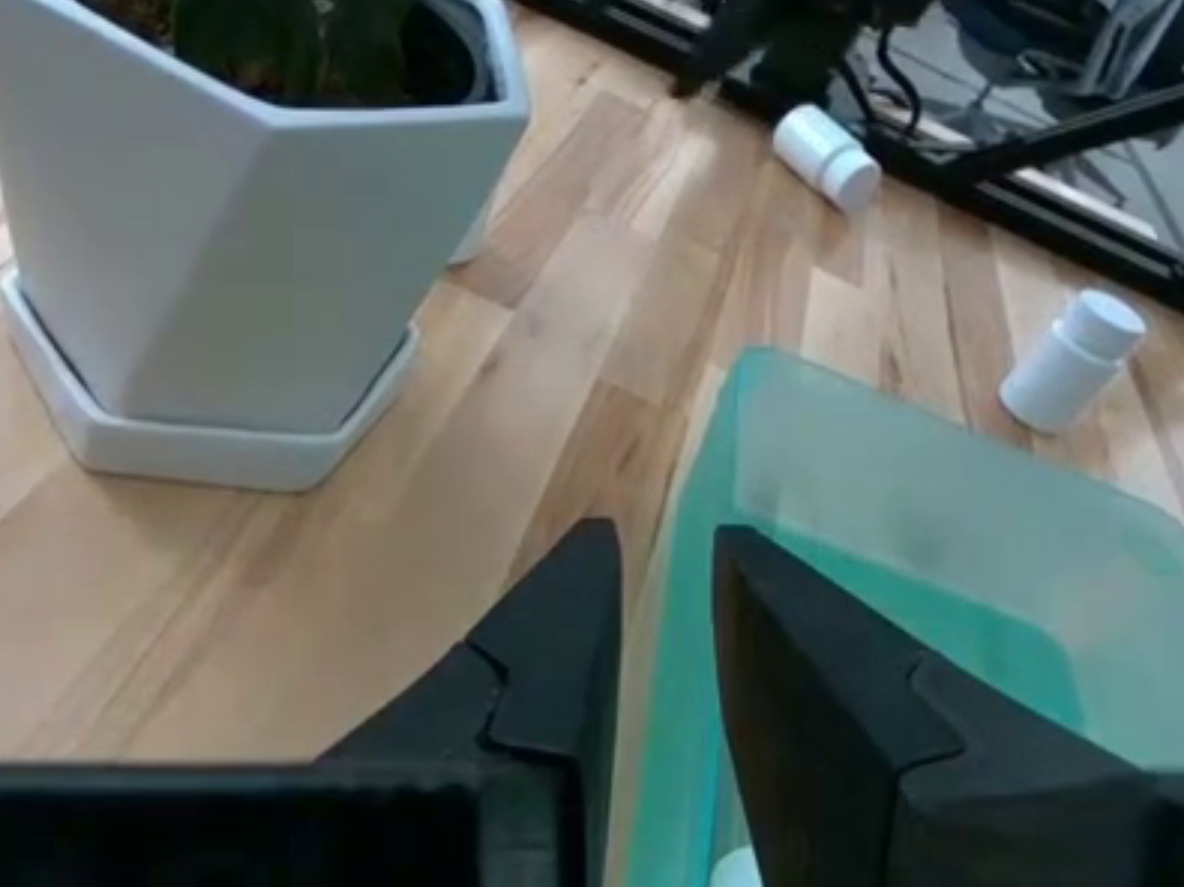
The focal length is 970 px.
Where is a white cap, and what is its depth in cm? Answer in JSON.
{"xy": [1104, 325], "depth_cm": 46.9}
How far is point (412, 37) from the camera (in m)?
0.288
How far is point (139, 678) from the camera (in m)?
0.249
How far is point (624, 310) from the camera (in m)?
0.462
